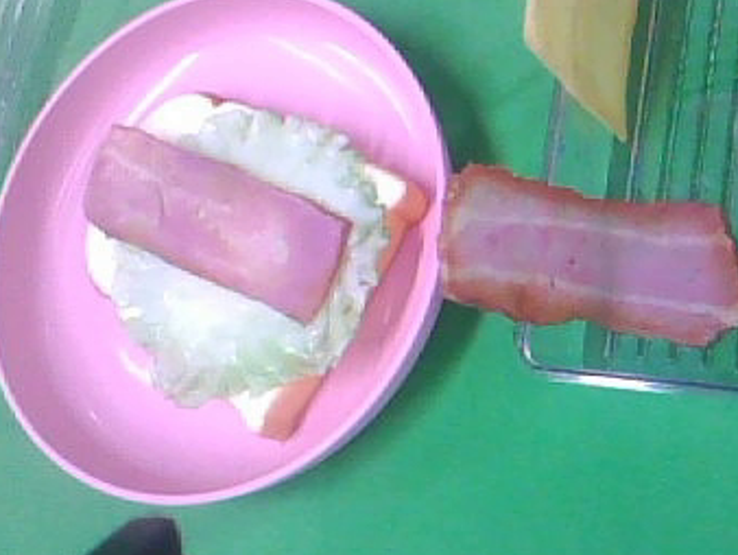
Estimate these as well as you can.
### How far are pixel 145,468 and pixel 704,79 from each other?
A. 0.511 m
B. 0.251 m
B

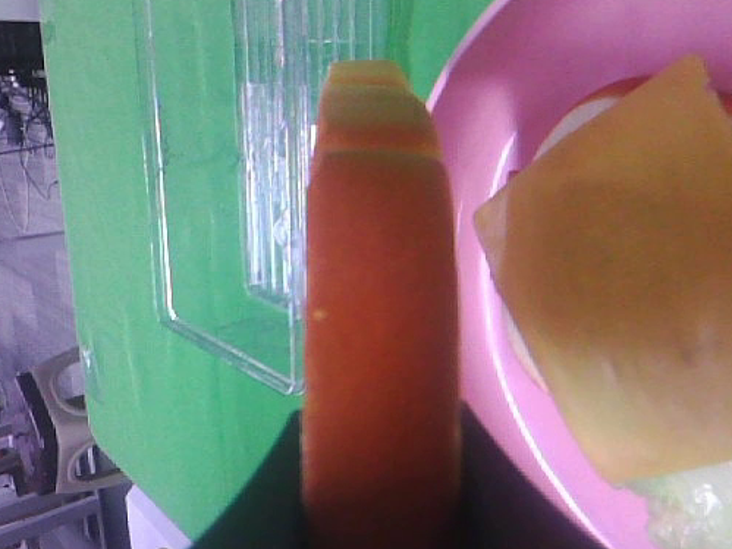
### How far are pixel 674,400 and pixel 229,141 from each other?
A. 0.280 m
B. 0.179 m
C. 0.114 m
A

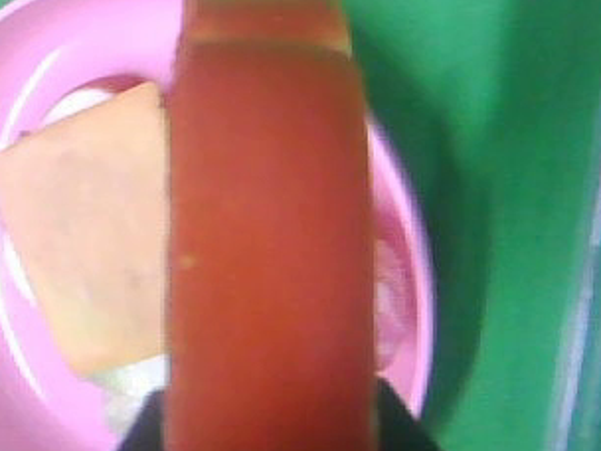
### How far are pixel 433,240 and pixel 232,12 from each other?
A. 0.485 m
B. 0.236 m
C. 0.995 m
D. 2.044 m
B

